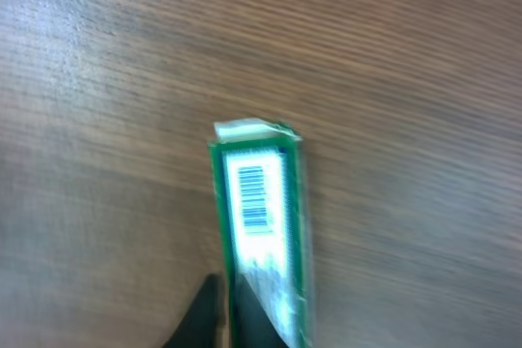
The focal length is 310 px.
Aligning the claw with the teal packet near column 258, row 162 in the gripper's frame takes 1.0 cm right and 3.4 cm up.
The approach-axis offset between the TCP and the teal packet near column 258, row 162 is 1.8 cm.
